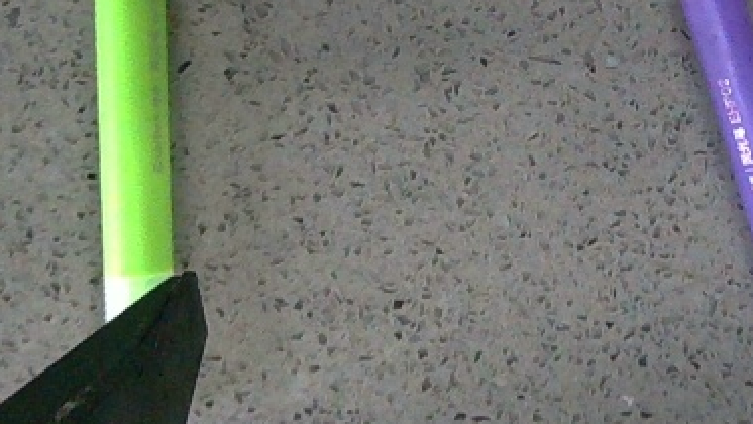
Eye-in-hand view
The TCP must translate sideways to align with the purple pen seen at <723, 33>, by 6.0 centimetres to the right.
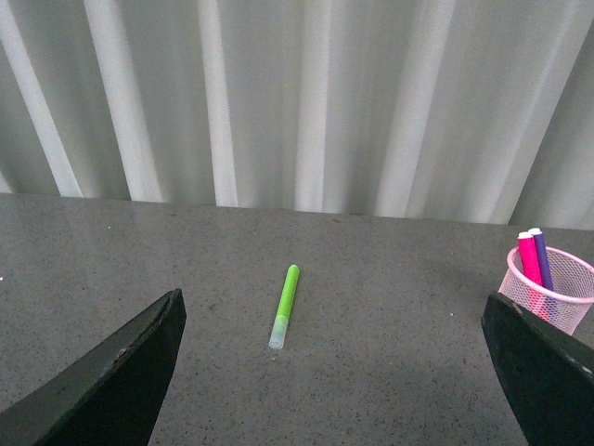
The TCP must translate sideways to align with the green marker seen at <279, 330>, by 2.7 centimetres to the left.
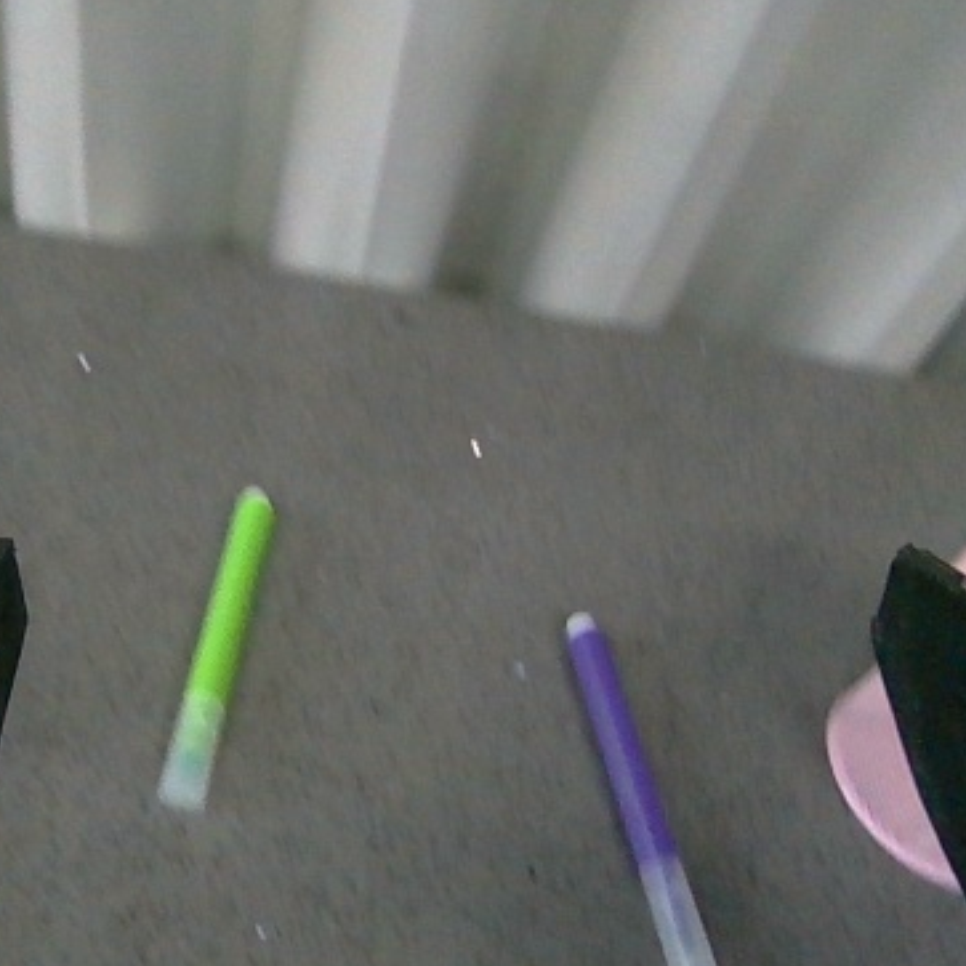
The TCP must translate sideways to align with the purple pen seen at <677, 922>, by 10.5 centimetres to the right.
